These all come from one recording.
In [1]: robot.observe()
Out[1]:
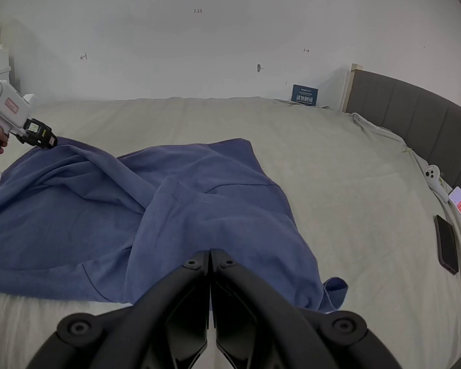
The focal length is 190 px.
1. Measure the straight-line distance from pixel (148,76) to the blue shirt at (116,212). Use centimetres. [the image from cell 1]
86.6
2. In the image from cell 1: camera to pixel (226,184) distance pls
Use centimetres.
25.3
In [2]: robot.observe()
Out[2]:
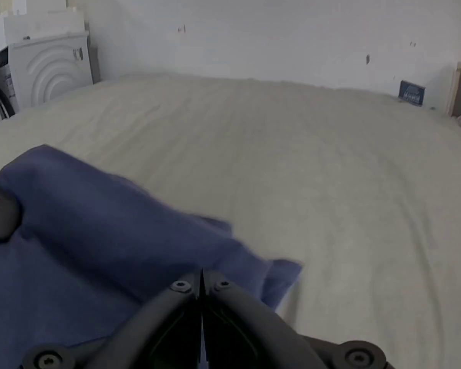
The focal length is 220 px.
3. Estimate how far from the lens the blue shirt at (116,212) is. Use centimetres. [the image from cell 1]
20.1
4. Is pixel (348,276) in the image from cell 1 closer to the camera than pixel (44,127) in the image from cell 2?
Yep
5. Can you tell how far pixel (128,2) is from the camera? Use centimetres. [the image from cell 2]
87.1
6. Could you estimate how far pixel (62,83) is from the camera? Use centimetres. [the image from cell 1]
66.4
